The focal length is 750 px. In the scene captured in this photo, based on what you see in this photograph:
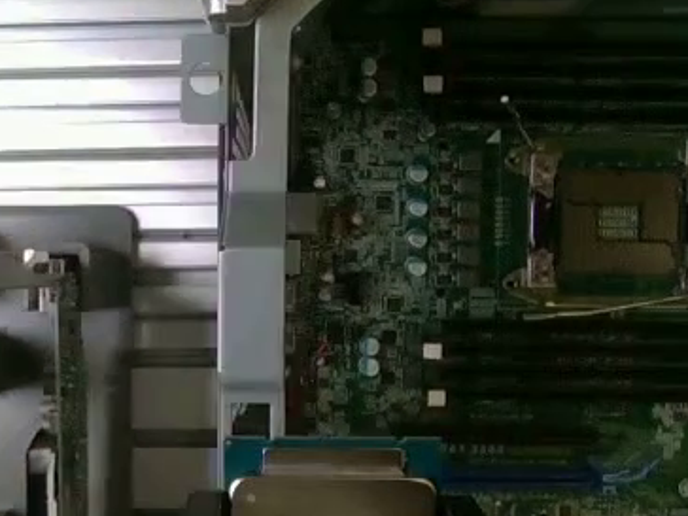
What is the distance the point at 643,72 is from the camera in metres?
0.354

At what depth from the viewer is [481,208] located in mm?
349

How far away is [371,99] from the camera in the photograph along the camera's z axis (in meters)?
0.346

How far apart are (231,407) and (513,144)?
0.213 metres

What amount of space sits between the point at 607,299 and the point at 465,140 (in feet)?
0.318

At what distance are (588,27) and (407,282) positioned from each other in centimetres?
14.1

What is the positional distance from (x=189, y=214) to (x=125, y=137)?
48mm

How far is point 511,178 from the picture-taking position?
13.80 inches

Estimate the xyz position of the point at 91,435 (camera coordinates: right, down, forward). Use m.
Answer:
(-0.123, 0.086, 0.348)

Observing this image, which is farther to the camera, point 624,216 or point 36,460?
point 624,216

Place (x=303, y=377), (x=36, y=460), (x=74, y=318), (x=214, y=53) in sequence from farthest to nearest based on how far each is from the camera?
(x=303, y=377) > (x=74, y=318) > (x=36, y=460) > (x=214, y=53)

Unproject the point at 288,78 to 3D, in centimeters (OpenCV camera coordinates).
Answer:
(-1.6, -4.9, 20.8)

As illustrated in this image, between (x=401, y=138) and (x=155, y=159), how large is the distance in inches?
4.60

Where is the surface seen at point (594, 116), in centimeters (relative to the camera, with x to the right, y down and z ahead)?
(11.2, -6.3, 35.3)

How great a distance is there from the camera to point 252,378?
189 mm

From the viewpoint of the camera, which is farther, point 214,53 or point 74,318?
point 74,318

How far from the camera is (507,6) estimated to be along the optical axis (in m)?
0.344

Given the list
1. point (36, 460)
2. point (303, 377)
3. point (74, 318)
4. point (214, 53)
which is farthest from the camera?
point (303, 377)

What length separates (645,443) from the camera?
0.352 meters

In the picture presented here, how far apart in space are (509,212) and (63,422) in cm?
21.5

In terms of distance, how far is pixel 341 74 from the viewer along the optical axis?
34.7 cm

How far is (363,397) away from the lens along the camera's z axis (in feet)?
1.126

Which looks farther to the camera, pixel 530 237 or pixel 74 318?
pixel 530 237
